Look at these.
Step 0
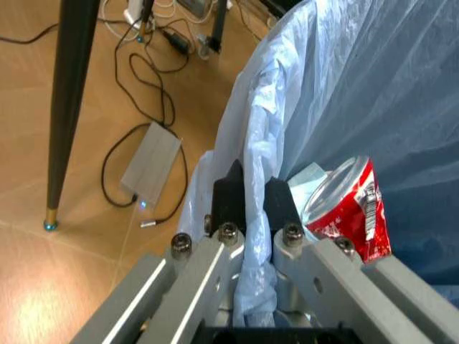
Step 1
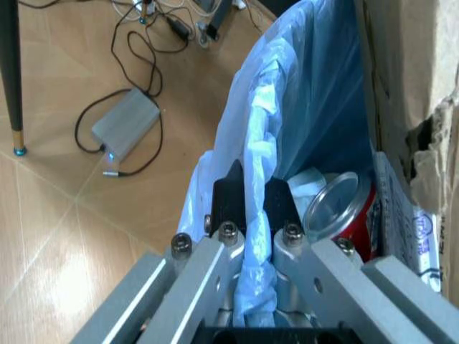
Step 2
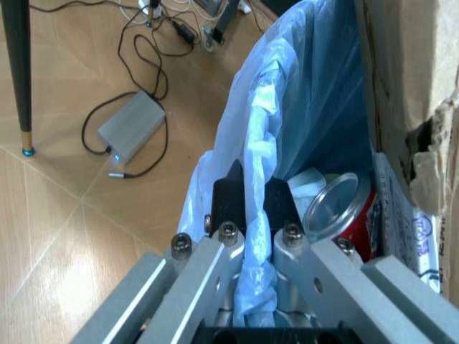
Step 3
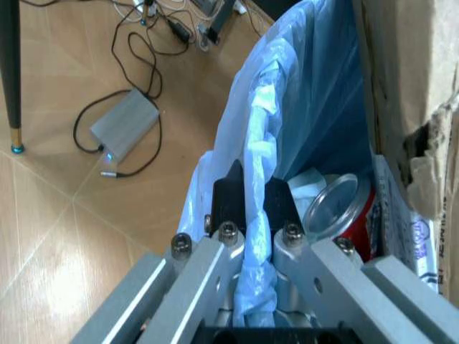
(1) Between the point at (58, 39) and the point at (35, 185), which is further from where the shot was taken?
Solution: the point at (58, 39)
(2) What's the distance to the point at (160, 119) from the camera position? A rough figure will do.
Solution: about 105 cm
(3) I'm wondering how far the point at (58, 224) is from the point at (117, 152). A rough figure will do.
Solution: about 25 cm
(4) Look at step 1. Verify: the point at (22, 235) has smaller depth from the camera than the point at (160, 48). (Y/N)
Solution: Y
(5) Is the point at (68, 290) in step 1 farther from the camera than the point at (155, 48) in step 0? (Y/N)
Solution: N
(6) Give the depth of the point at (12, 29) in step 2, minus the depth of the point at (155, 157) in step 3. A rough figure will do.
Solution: -46 cm
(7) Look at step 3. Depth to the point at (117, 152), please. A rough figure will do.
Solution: about 86 cm
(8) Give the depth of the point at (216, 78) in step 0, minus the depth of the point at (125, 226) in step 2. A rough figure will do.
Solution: 49 cm
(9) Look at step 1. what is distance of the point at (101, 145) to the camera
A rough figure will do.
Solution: about 88 cm
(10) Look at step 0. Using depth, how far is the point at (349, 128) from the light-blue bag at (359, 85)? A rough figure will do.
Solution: about 3 cm
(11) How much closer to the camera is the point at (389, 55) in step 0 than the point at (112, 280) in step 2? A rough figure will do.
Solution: 57 cm
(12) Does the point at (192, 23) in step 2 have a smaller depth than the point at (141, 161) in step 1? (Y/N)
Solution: N
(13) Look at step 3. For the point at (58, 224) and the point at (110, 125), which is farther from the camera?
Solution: the point at (110, 125)
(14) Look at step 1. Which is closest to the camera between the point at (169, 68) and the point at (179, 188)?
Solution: the point at (179, 188)
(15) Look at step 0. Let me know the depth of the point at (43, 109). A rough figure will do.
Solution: about 79 cm
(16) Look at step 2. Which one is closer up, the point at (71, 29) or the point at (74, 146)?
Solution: the point at (74, 146)
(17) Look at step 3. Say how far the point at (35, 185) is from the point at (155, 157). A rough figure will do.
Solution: about 40 cm
